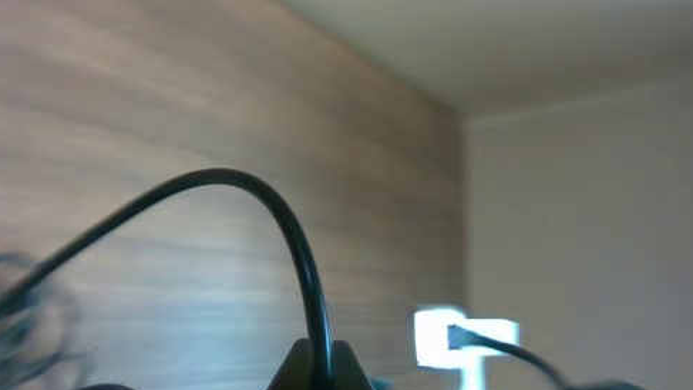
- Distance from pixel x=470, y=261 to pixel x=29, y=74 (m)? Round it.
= 0.81
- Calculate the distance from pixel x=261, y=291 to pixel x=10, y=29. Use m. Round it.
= 0.34
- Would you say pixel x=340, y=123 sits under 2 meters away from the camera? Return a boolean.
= True
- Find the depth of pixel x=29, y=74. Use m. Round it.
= 0.36
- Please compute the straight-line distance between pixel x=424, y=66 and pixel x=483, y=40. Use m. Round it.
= 0.11
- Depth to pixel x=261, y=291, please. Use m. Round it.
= 0.52
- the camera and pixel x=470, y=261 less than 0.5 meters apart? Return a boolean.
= False
